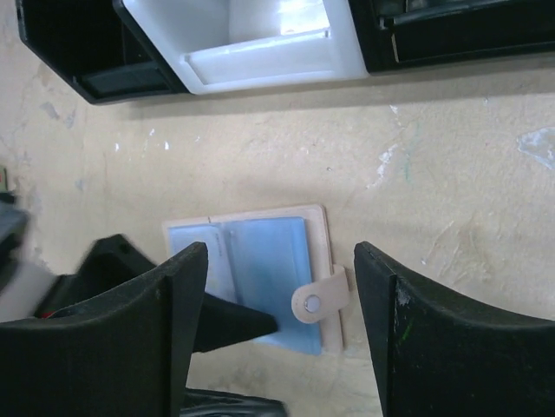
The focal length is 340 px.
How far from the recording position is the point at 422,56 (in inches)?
5.94

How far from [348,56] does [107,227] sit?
0.307m

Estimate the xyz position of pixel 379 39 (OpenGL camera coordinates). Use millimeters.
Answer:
(43, 77, -149)

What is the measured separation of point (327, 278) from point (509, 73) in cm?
14.7

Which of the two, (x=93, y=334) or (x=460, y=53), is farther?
(x=460, y=53)

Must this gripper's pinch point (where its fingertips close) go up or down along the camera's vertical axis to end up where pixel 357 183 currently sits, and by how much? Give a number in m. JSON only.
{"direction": "up", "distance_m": 0.034}

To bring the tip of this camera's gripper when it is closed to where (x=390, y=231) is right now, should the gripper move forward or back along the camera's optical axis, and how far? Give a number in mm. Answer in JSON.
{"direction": "forward", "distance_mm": 54}

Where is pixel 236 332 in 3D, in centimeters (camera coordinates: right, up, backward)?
(-3.2, -8.0, -22.9)

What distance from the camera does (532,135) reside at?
0.528 feet

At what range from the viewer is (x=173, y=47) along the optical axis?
199 mm

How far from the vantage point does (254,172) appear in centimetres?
24.9

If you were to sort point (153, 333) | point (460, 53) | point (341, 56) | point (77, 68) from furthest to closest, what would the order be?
point (77, 68), point (341, 56), point (460, 53), point (153, 333)

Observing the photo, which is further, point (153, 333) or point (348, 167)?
point (348, 167)

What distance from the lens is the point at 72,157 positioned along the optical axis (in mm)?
374

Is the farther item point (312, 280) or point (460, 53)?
point (312, 280)

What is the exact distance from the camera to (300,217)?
0.758 feet

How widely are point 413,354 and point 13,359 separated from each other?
0.264 feet

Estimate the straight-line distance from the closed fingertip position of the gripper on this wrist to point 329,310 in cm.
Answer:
8.6

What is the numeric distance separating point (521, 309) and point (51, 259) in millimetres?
496

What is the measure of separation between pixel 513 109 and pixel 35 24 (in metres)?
0.313

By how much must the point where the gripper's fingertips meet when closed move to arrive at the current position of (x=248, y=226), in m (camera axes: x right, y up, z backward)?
(-0.025, 0.006, -0.107)

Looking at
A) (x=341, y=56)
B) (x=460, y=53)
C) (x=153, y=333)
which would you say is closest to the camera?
(x=153, y=333)

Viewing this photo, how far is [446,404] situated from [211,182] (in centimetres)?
23.1

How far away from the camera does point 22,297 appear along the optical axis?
161 mm

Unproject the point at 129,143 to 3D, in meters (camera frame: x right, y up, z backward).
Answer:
(-0.144, 0.065, -0.318)

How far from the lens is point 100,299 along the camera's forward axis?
86 mm

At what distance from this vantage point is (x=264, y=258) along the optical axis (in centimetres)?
25.0
